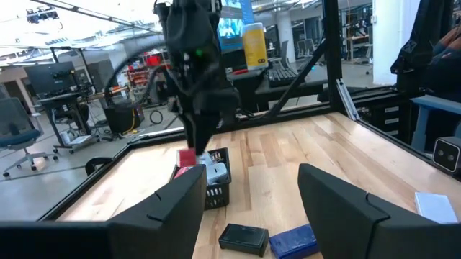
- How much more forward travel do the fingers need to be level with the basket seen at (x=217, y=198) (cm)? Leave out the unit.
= 23.3
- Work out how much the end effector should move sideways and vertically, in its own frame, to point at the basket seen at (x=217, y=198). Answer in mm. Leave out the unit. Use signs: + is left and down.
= 37, 184
